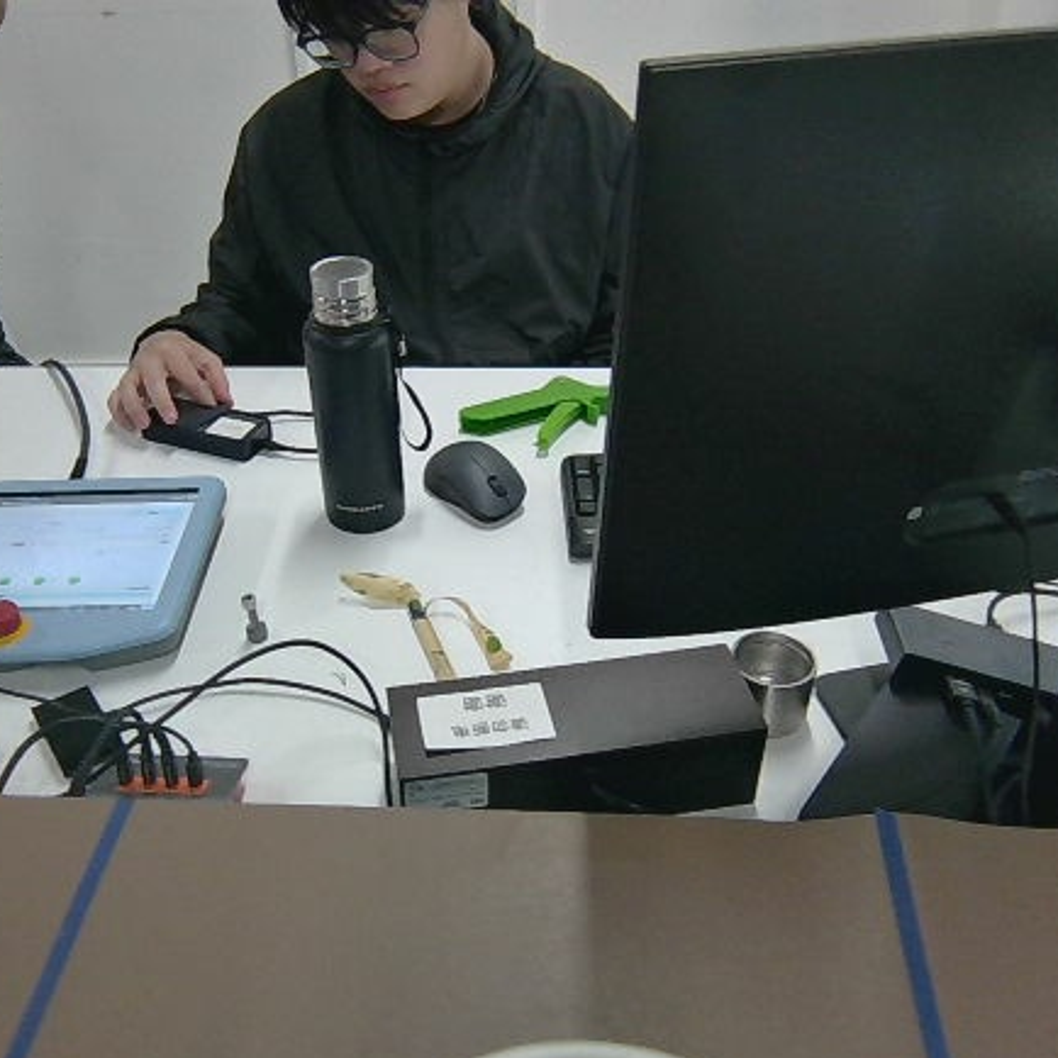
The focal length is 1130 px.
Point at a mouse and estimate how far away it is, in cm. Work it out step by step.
Pixel: (466, 474)
Edge pixels: (435, 453), (520, 506)
Apparent span = √((520 − 435)² + (506 − 453)²) = 100 px
Real span ≈ 9.3 cm
Distance = focal length × real span ÷ apparent span = 1130 × 9.3 ÷ 100 = 105.1 cm
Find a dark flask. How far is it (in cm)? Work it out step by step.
Pixel: (349, 340)
Edge pixels: (341, 256), (366, 530)
Apparent span = √((366 − 341)² + (530 − 256)²) = 275 px
Real span ≈ 22.8 cm
Distance = focal length × real span ÷ apparent span = 1130 × 22.8 ÷ 275 = 93.7 cm
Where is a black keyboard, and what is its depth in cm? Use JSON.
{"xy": [581, 469], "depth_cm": 100.6}
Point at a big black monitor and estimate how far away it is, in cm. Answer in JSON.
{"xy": [922, 262], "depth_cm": 51.5}
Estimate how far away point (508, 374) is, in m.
1.196
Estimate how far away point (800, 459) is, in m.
0.580
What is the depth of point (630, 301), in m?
0.506
